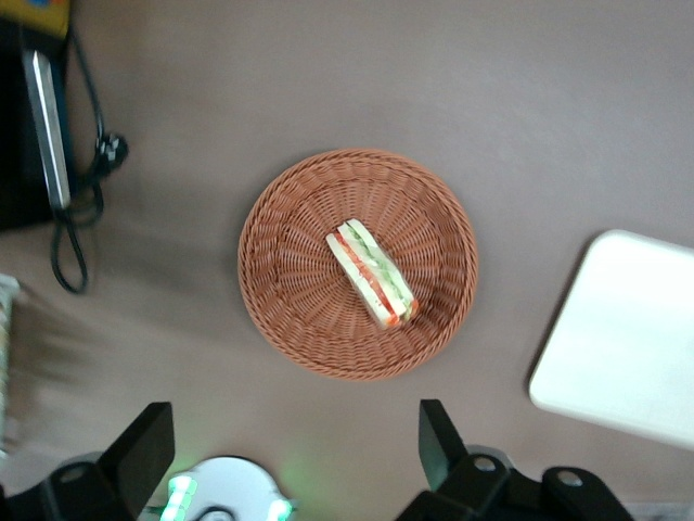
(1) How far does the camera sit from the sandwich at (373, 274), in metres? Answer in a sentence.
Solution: The sandwich at (373, 274) has a depth from the camera of 0.48 metres.
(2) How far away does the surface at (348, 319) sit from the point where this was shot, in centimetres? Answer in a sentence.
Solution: The distance between the lens and the surface at (348, 319) is 57 centimetres.
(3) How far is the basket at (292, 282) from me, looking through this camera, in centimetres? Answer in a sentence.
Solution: The estimated depth of the basket at (292, 282) from the camera is 56 centimetres.
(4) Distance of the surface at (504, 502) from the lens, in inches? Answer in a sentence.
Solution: Along the camera's viewing axis, the surface at (504, 502) is 4 inches out.
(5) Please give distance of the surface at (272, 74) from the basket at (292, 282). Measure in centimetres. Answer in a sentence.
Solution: The real-world distance between the surface at (272, 74) and the basket at (292, 282) is approximately 26 centimetres.
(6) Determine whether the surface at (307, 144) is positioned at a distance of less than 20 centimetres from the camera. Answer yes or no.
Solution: no
